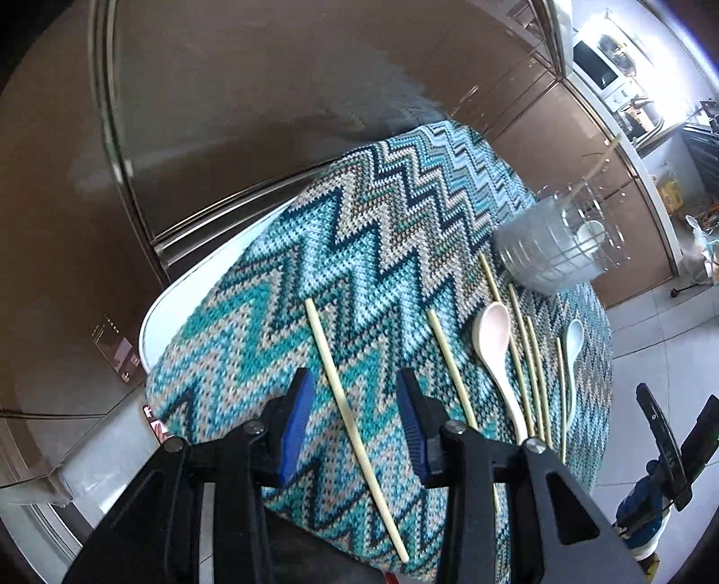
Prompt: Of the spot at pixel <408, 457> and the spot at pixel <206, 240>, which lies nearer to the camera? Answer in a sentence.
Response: That's the spot at pixel <408, 457>.

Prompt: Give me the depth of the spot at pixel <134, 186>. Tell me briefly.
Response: Close to 114 millimetres.

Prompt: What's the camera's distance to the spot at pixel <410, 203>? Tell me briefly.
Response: Maybe 239 millimetres.

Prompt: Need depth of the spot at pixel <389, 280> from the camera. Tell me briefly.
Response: Approximately 195 millimetres.

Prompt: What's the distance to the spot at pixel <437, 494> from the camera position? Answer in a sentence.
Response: The depth is 154 millimetres.

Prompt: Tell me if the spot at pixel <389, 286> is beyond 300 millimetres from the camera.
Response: Nope

